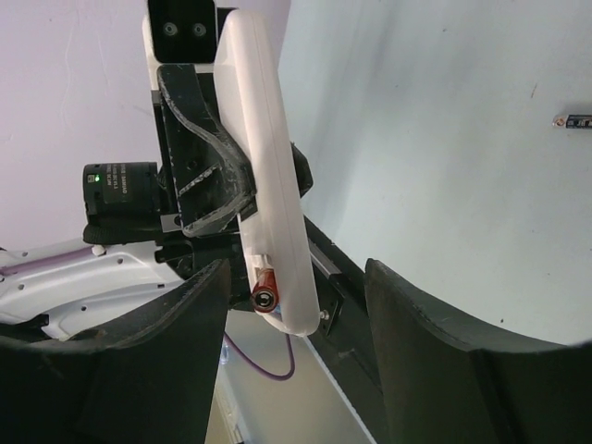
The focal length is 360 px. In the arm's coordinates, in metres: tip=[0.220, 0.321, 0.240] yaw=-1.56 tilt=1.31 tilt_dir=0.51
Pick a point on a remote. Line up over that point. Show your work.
Remote: pixel (274, 184)
Spot straight below the gripper: (297, 265)
Error right in the image ~ 0.009 m (as if seen from straight overhead; perspective puts the point's pixel left of the landing spot)
Error up in the image ~ 0.031 m
Image right, in the arm's axes = (cos(yaw), sin(yaw)) = (cos(-1.56), sin(-1.56)) = (0.011, -1.000)
Image up, in the arm's axes = (-sin(yaw), cos(yaw)) = (1.000, 0.011)
Move = error right * image right + error up * image up = 0.009 * (0.011, -1.000) + 0.031 * (1.000, 0.011) = (0.031, -0.009) m
Goal = tip + move = (0.220, 0.321) + (0.031, -0.009) = (0.251, 0.312) m
Distance to move = sqrt(0.031**2 + (-0.009)**2) = 0.032 m
Lined up to begin with (within 0.02 m)? 0.032 >= 0.02, so no
